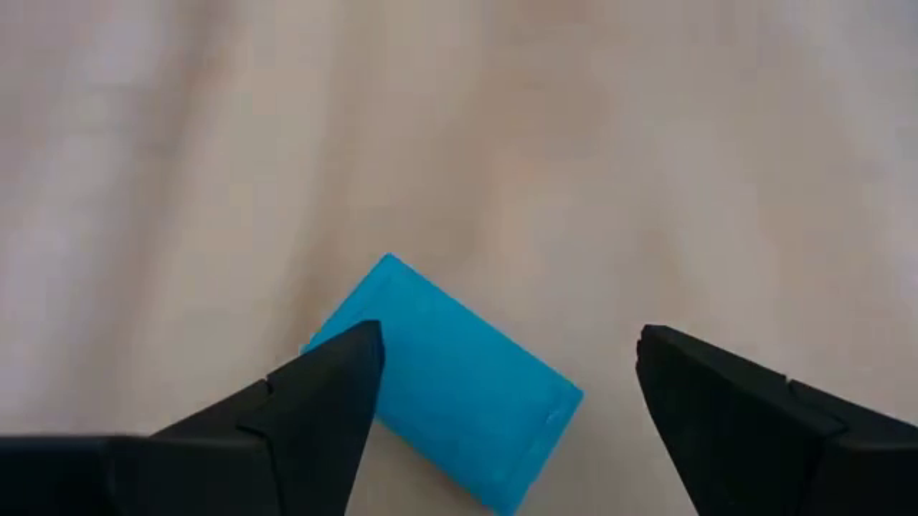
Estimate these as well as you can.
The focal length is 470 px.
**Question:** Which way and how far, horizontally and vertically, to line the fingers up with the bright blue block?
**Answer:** Left by 1 cm, down by 1 cm

